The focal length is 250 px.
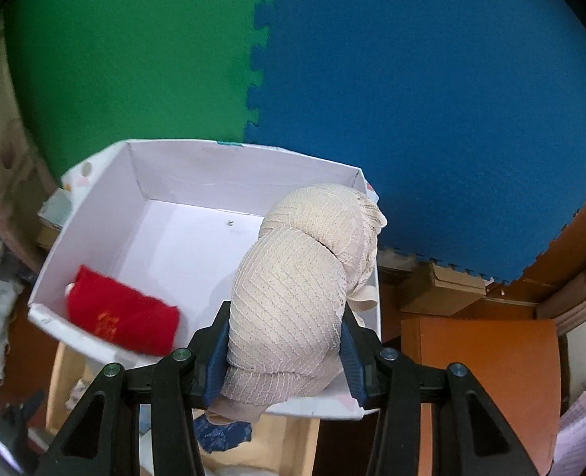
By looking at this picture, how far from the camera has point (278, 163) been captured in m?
0.28

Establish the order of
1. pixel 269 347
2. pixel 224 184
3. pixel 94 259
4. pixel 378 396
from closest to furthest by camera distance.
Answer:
pixel 378 396
pixel 269 347
pixel 94 259
pixel 224 184

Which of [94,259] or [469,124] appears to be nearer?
[94,259]

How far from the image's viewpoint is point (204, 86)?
36.1 centimetres

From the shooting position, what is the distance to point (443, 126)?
357 mm

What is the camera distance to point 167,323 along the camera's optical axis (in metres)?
0.22

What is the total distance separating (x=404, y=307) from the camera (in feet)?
2.57

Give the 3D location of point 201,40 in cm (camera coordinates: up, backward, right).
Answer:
(32.8, -28.9, -14.7)

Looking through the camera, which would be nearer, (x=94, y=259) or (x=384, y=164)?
(x=94, y=259)

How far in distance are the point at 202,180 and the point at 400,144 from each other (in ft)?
1.15

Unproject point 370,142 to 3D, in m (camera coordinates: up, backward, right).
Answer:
(0.177, -0.419, 0.144)

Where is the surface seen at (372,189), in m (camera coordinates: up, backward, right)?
(0.100, -0.490, 0.165)

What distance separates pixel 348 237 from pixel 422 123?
39.0 centimetres

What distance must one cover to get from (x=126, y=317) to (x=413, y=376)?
0.24m

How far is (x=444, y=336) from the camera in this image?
0.25 metres

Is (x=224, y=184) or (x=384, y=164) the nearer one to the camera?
(x=224, y=184)

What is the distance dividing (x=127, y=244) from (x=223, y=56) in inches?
13.15

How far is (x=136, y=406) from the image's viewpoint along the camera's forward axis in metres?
0.06

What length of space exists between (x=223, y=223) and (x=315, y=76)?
0.28m

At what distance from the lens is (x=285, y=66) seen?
32.8 centimetres

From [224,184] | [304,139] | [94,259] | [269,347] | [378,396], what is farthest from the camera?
[304,139]

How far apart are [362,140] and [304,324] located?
40.9 cm

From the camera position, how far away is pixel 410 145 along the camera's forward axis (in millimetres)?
404
